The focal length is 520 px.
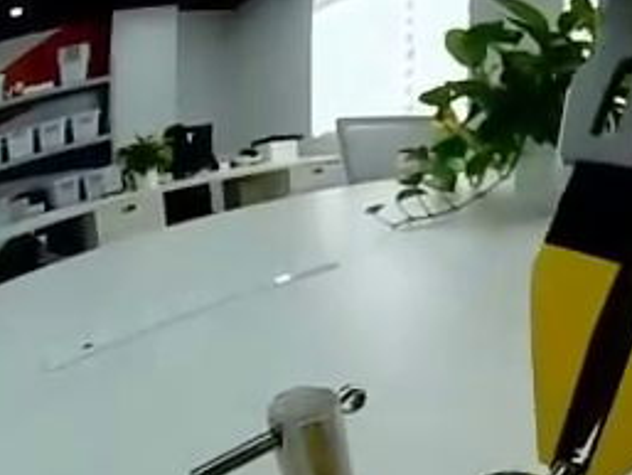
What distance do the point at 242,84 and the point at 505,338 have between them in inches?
232.38

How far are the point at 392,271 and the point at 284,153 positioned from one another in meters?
3.75

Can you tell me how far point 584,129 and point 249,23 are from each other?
6.09m

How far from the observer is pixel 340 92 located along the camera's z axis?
4.39 m

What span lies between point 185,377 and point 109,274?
1.407ft

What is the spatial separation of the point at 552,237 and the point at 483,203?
0.78 meters

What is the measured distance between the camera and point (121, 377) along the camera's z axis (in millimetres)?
336

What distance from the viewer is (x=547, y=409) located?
9.6cm

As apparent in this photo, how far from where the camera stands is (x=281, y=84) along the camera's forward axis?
5127mm

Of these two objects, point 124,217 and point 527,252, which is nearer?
point 527,252

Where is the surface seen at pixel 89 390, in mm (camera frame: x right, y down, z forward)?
(-160, 88, 324)

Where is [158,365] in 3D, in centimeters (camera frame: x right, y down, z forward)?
(-11.2, 7.9, 34.4)

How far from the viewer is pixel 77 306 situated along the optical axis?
55.3cm

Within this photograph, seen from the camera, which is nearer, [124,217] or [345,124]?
[345,124]

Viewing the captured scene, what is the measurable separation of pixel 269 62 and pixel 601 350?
18.244ft

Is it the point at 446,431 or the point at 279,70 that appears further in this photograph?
the point at 279,70

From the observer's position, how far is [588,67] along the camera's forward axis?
0.12 meters

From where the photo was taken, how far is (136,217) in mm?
2883

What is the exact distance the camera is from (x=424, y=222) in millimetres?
718

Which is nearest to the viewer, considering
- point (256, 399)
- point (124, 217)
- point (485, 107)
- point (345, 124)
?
point (256, 399)

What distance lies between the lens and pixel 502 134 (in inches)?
28.15

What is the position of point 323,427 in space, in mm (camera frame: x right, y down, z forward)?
(1, 45, 120)

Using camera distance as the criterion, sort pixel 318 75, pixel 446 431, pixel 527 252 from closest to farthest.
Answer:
1. pixel 446 431
2. pixel 527 252
3. pixel 318 75
